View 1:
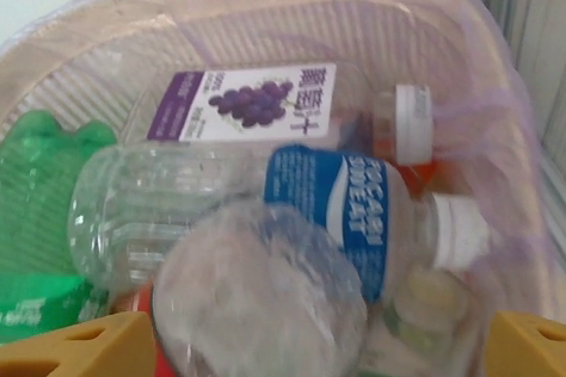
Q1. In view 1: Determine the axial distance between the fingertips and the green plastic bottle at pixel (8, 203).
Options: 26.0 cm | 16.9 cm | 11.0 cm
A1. 11.0 cm

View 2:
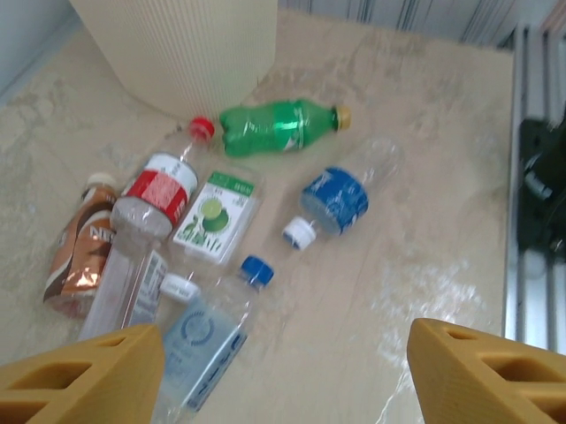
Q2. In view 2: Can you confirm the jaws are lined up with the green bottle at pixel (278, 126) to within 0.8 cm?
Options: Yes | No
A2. No

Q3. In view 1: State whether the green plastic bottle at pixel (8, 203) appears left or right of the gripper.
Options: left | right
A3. left

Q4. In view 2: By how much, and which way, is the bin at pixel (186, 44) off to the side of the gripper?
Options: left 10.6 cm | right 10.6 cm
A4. left 10.6 cm

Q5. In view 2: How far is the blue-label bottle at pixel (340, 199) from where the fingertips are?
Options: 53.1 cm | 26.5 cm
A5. 26.5 cm

